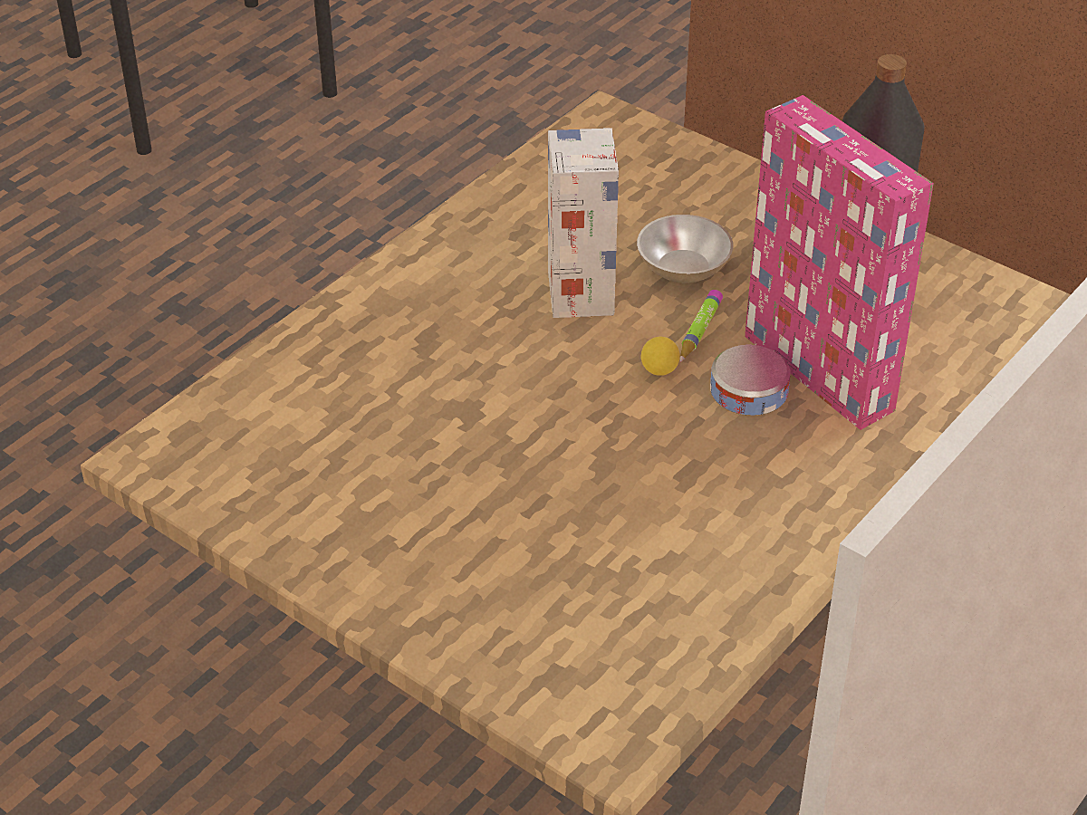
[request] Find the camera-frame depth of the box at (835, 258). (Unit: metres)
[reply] I'd estimate 1.95 metres.
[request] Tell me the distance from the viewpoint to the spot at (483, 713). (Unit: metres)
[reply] It's about 1.76 metres away.
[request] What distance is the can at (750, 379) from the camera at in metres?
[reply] 2.05 metres, roughly.
